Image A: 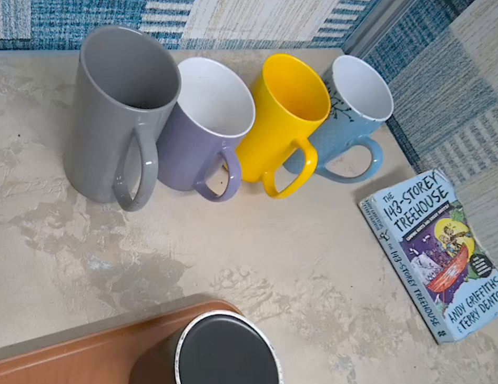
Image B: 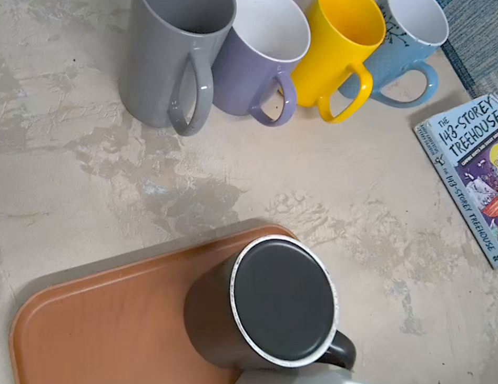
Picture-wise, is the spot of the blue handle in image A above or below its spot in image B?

below

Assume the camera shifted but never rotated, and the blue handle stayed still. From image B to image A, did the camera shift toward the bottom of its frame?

no

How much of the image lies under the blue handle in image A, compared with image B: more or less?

less

